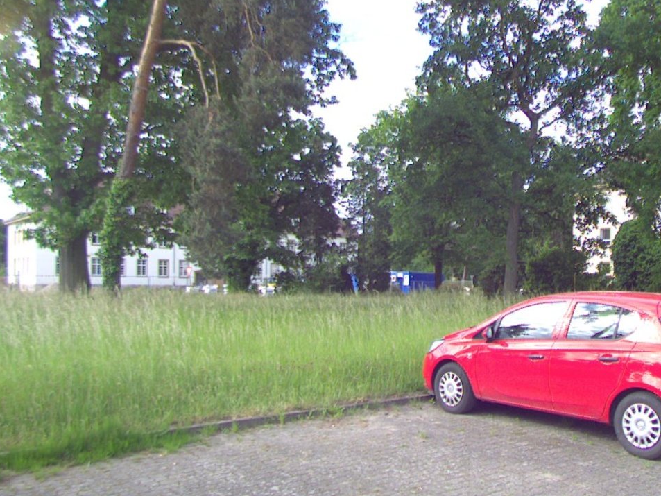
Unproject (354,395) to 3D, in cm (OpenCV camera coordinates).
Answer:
(30, 171, 830)

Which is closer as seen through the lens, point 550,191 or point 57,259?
point 57,259

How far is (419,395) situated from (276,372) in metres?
1.81

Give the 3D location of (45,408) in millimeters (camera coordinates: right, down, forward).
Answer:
(-2673, 1470, 6811)

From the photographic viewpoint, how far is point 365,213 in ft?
180

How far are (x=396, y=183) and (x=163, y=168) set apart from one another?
1006 inches

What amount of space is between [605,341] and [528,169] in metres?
27.0

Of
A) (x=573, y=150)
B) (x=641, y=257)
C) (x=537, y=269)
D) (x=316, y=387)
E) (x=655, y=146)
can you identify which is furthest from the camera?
(x=641, y=257)

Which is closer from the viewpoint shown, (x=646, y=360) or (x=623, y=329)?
(x=646, y=360)

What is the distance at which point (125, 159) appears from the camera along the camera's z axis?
2544 cm

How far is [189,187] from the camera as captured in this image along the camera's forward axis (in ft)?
88.9

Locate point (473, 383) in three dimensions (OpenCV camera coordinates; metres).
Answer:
(1.66, 1.50, 7.76)

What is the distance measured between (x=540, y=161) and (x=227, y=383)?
28247 millimetres

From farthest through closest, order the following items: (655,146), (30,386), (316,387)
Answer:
(655,146)
(316,387)
(30,386)

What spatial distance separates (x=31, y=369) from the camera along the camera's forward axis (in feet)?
24.0

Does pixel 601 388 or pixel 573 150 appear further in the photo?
pixel 573 150

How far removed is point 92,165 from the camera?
27295 mm

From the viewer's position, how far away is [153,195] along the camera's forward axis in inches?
1237

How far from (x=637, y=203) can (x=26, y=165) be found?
86.5 ft

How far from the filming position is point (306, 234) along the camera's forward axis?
53.5m

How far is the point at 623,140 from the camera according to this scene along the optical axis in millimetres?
26714

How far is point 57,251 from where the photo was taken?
29219mm

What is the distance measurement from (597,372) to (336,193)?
50.7 metres
